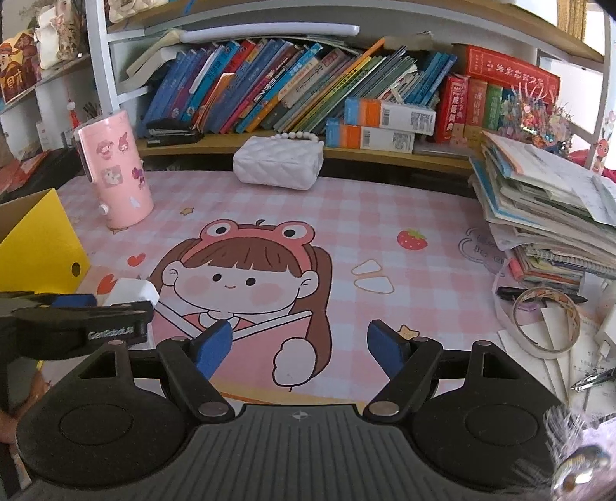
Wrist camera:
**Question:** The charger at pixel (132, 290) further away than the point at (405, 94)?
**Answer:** No.

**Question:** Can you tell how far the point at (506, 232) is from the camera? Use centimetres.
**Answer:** 26.8

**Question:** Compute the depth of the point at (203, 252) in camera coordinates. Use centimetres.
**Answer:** 31.5

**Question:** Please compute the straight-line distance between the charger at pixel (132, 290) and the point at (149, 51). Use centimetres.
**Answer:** 49.4

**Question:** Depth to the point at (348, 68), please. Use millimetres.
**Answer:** 402

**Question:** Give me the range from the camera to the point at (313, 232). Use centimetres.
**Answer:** 34.0

